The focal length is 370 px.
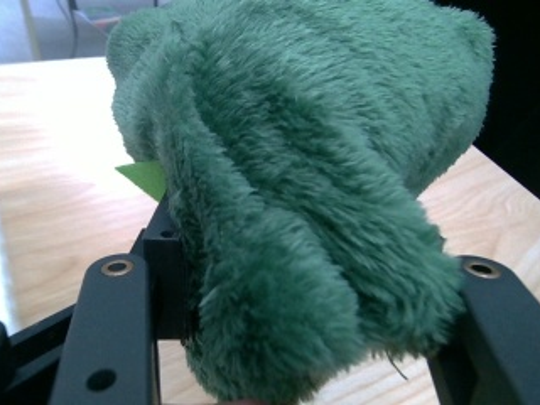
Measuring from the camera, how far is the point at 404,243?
64 mm

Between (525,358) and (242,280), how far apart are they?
0.043 m

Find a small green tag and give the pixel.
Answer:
[145, 178]

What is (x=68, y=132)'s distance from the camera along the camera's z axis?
29.1 centimetres

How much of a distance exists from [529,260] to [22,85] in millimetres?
476

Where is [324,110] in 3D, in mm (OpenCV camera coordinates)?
(10, -16, 66)

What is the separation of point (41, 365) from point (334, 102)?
0.070 m

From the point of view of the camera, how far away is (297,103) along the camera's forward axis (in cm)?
6.7

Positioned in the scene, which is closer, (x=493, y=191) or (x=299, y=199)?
(x=299, y=199)

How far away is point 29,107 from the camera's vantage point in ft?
0.981

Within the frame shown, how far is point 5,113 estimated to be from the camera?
28.7 centimetres

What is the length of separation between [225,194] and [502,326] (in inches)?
1.98

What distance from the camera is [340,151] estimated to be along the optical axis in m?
0.065

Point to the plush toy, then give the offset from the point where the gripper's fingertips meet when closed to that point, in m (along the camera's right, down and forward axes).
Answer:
[302, 184], offset (0.006, -0.010, -0.047)

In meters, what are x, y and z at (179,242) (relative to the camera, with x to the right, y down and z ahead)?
(-0.019, 0.008, 0.077)

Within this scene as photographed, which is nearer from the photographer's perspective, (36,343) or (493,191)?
(36,343)

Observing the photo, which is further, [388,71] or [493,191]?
[493,191]

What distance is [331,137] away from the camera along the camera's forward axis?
0.215 ft

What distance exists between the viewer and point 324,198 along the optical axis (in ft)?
0.215
